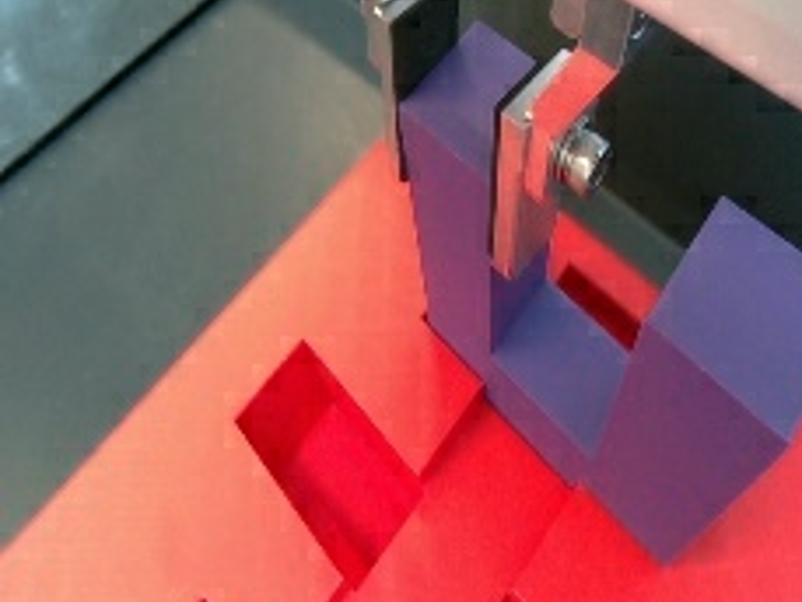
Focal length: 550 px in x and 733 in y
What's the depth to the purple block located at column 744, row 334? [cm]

10.5 cm.

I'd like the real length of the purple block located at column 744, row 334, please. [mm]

79 mm.

